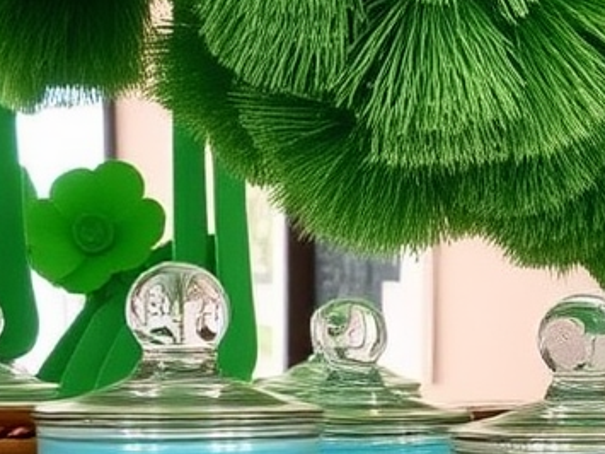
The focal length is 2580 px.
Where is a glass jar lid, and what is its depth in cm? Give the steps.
Position in the image: (178, 393)
Edges: (40, 412), (311, 412)
Span in the image = 311 - 40 = 271 px
Actual span ≈ 8.3 cm
Distance = focal length · actual span / span in the image = 2580 · 8.3 / 271 = 79.0 cm
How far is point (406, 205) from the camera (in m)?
0.994
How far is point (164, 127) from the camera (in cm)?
97.9
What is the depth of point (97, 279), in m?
0.968
